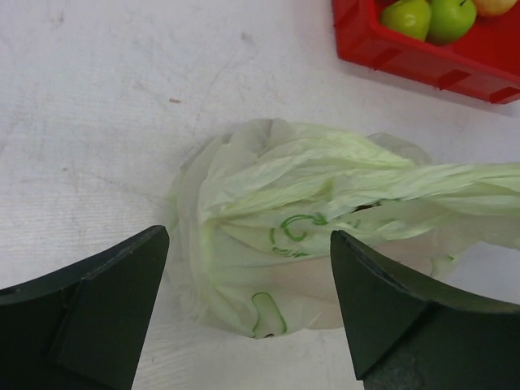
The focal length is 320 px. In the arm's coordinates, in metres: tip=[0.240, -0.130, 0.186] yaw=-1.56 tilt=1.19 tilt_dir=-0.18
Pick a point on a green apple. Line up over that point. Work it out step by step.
Green apple: at (407, 16)
Going straight down, the gripper lands at: (175, 258)
Gap right in the picture ≈ 0.267 m
Gap up in the picture ≈ 0.327 m
Picture right, in the arm's axes = (cos(yaw), sin(yaw)) = (cos(-1.56), sin(-1.56)) = (0.011, -1.000)
Picture up, in the arm's axes = (-sin(yaw), cos(yaw)) = (1.000, 0.011)
Move = gap right · picture right + gap up · picture up = 0.267 · (0.011, -1.000) + 0.327 · (1.000, 0.011) = (0.330, -0.263) m
New position = tip + move = (0.240, -0.130) + (0.330, -0.263) = (0.570, -0.393) m
Distance to move = √(0.330² + (-0.263)²) = 0.422 m
Already lined up (within 0.02 m)? 0.422 ≥ 0.02, so no
